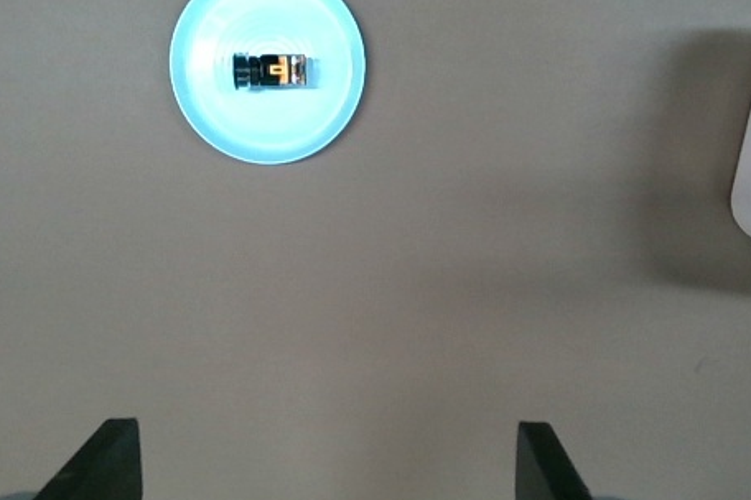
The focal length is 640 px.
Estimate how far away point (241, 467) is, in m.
0.696
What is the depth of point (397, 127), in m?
0.628
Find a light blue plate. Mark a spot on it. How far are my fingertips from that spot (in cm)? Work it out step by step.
Where the fingertips would meet: at (329, 457), depth ≈ 16.4 cm
Light blue plate: at (259, 10), depth ≈ 60.3 cm
Ahead = object depth - fingertip depth = 60.3 - 16.4 = 43.9 cm
Right of the fingertips ≈ -9.3 cm
Down from the fingertips ≈ -25.7 cm
Distance = √(ahead² + right² + down²) = √(43.9² + (-9.3)² + (-25.7)²) = 51.7 cm
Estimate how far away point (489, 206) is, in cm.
64.0
